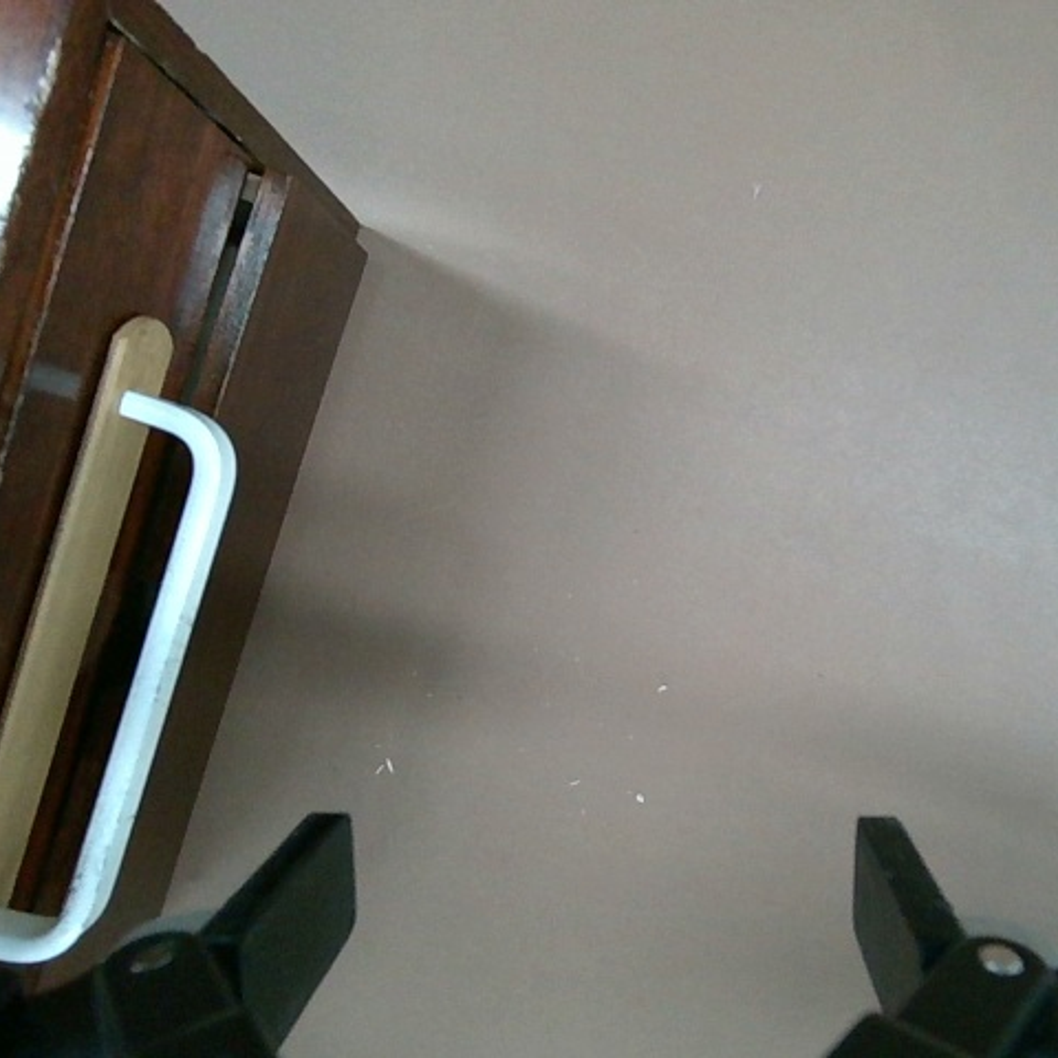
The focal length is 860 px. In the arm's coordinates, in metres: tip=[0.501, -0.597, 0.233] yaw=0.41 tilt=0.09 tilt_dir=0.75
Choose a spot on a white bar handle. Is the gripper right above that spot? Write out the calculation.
White bar handle: pixel (12, 935)
Where the gripper would land: (592, 643)
Offset right in the picture ≈ -0.168 m
Offset up in the picture ≈ -0.050 m
Picture right, in the arm's axes = (cos(yaw), sin(yaw)) = (cos(0.41), sin(0.41)) = (0.917, 0.399)
Picture up, in the arm's axes = (-sin(yaw), cos(yaw)) = (-0.399, 0.917)
Move = offset right × picture right + offset up × picture up = -0.168 × (0.917, 0.399) + (-0.050) × (-0.399, 0.917) = (-0.134, -0.113) m
New position = tip + move = (0.501, -0.597) + (-0.134, -0.113) = (0.367, -0.710) m
Distance to move = √((-0.134)² + (-0.113)²) = 0.175 m
Lined up (within 0.02 m)? 0.175 ≥ 0.02, so no
